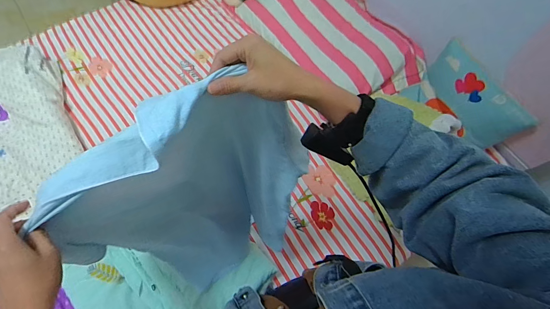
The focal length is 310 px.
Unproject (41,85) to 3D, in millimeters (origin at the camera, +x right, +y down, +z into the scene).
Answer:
(-808, -238, 1072)

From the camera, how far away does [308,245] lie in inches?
38.71

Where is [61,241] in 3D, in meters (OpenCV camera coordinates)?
(-0.289, 0.118, 0.418)

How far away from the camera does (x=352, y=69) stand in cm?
111.8

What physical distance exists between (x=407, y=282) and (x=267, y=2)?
4.206ft

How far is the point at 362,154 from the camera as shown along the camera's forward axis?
37.2 centimetres

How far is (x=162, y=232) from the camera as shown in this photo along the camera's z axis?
2.046ft

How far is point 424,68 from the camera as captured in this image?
3.729ft

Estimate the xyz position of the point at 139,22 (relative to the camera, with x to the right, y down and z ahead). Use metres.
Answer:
(-0.580, -0.567, 1.326)

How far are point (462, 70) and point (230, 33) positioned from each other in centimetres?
88.2

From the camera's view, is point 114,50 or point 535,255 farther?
point 114,50

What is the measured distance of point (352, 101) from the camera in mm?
357

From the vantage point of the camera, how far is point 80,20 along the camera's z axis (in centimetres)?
133.0

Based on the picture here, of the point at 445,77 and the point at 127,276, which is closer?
the point at 127,276

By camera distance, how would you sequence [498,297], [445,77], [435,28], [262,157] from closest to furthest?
[498,297]
[262,157]
[445,77]
[435,28]

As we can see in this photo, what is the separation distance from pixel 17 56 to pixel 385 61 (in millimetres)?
1313

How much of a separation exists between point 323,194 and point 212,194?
55.3cm

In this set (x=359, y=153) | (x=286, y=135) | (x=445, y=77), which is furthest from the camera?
(x=445, y=77)

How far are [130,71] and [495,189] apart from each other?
1.266 m

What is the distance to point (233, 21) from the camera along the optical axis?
1.339 metres

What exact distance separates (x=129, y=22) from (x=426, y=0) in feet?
3.878

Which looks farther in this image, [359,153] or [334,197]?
[334,197]

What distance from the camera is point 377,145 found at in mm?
354
